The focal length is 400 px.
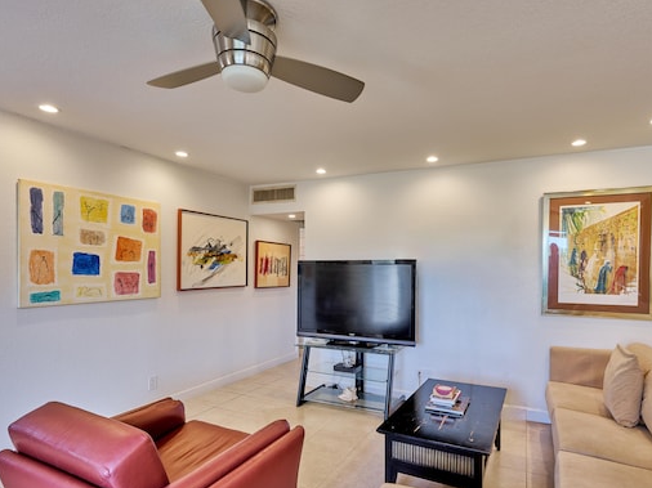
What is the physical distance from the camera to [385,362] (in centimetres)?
423

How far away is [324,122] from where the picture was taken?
2.93 m

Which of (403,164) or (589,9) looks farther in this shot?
(403,164)

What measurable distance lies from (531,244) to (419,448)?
2355 mm

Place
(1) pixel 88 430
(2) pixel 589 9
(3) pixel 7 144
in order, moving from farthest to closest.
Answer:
(3) pixel 7 144, (2) pixel 589 9, (1) pixel 88 430

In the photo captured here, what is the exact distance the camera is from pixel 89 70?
85.4 inches

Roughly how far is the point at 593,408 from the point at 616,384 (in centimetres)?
32

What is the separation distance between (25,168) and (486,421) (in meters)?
3.55

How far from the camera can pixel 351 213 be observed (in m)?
4.54

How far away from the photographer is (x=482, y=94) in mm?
2432

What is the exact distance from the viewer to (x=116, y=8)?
1655 millimetres

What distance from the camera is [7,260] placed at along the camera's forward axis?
2742 millimetres

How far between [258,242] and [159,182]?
160 centimetres

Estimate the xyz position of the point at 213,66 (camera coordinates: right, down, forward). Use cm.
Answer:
(-46, -72, 168)

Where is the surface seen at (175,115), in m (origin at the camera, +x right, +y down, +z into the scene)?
(-1.03, -0.88, 2.81)

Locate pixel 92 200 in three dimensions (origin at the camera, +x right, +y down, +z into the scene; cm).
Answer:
(-190, -35, 328)

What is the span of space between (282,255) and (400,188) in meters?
2.15

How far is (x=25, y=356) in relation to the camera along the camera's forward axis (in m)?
2.81

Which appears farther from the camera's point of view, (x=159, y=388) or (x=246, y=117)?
(x=159, y=388)

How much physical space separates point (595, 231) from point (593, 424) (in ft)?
5.85

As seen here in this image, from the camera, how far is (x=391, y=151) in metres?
3.60

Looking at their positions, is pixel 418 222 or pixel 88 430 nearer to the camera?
pixel 88 430

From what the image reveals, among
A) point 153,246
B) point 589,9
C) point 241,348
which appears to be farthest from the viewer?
point 241,348
